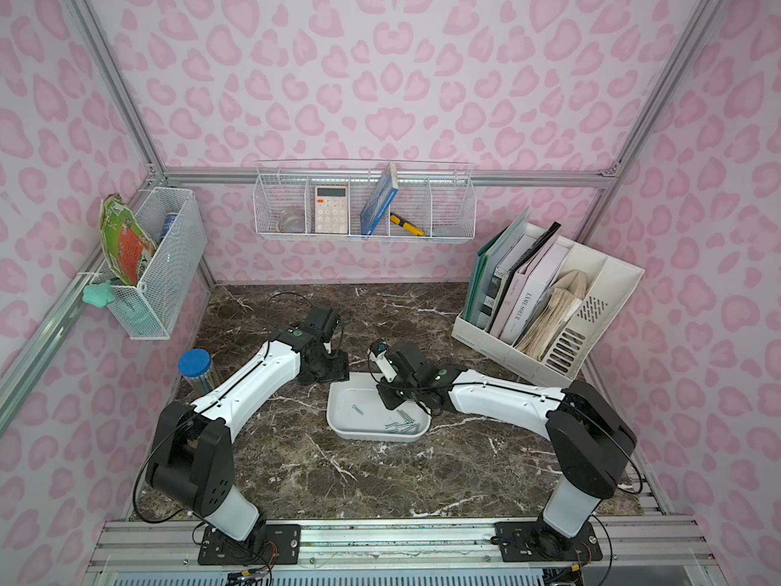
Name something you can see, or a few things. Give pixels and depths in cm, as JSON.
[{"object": "blue lid clear jar", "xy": [194, 364], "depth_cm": 79.4}, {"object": "clear tape roll", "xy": [288, 224], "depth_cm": 95.6}, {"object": "blue book", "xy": [387, 186], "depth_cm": 88.3}, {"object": "yellow utility knife", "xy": [395, 219], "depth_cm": 100.5}, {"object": "green red snack bag", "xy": [126, 242], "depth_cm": 76.8}, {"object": "white pink calculator", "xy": [331, 202], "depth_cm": 97.1}]
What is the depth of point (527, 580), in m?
0.710
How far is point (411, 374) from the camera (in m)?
0.691
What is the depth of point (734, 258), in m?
0.696
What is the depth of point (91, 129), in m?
0.750
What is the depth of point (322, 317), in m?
0.698
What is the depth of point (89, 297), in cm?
62.6
